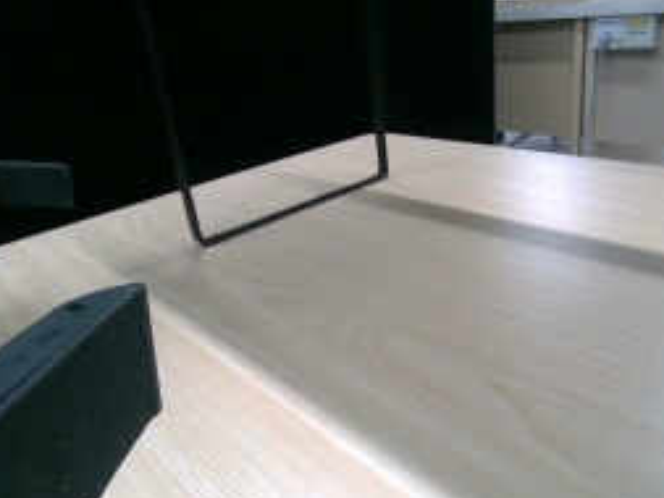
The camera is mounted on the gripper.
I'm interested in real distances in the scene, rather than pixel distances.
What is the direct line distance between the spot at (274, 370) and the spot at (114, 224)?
about 33.2 centimetres
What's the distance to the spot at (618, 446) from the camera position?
about 21.8 centimetres
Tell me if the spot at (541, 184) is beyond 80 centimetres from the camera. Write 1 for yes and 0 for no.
0
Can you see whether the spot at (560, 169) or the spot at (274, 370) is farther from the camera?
the spot at (560, 169)
